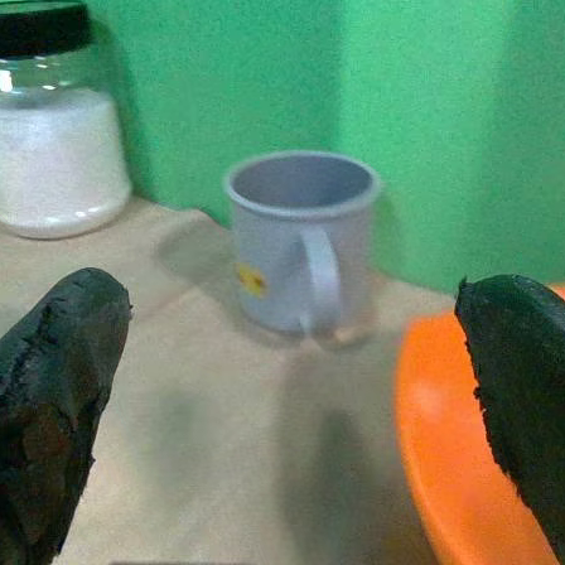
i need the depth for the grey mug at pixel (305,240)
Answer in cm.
24.5 cm

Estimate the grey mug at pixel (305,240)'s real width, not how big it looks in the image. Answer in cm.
7.4 cm

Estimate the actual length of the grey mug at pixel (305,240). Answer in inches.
4.3 in

